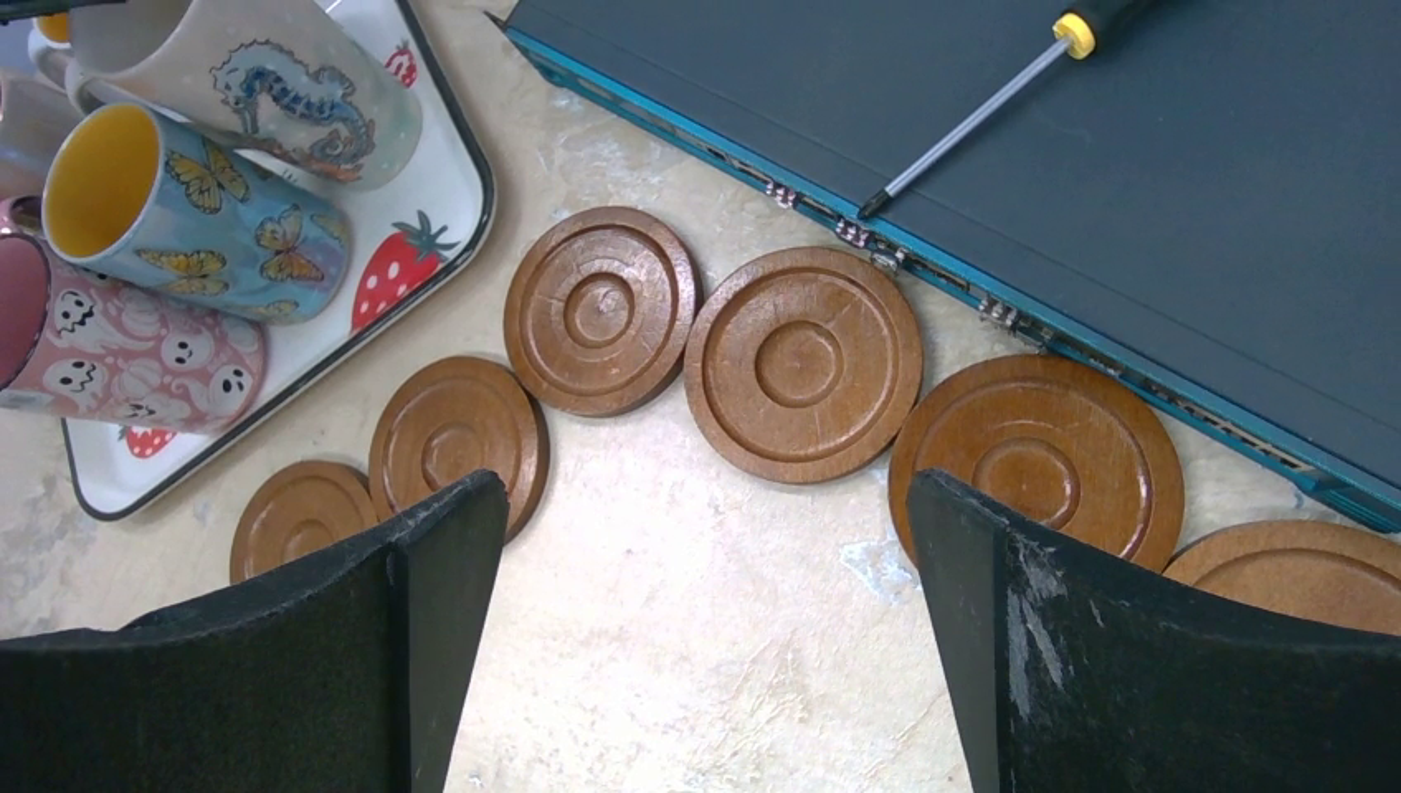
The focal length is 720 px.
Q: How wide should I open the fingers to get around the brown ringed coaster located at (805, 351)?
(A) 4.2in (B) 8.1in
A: A
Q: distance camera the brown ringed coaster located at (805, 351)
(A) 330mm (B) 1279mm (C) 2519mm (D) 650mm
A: A
